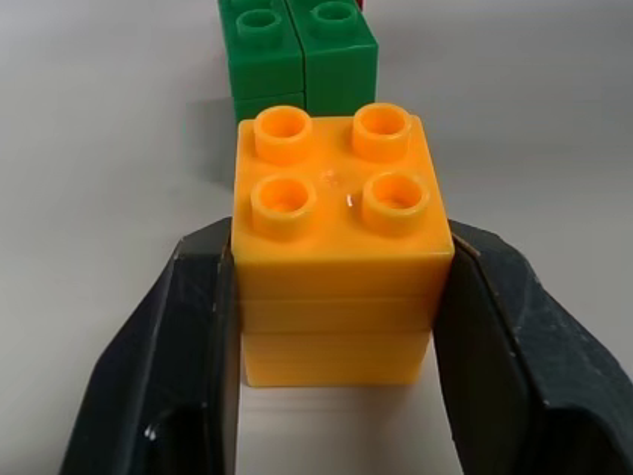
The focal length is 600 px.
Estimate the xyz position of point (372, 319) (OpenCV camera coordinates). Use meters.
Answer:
(0.008, 0.013, 0.093)

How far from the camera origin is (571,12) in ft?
0.648

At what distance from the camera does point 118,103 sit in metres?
0.164

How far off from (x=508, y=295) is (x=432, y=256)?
0.012m

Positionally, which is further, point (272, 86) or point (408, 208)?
point (272, 86)

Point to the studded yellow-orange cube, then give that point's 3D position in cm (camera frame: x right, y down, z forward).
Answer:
(340,239), at (0.3, 0.0, 8.3)

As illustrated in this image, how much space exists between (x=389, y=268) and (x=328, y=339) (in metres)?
0.020

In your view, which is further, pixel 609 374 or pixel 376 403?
pixel 376 403

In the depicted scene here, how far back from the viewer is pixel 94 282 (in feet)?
0.385

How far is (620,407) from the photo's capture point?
2.50 inches

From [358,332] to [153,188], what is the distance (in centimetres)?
6.9

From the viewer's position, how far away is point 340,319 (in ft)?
0.303

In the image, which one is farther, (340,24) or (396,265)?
(340,24)

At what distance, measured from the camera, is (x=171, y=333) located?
69 mm

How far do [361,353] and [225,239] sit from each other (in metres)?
0.032

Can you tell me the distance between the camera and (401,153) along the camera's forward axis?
93 millimetres

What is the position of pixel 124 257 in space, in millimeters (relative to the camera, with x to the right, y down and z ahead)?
(-40, 4, 122)

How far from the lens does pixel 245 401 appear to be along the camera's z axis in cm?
9.5
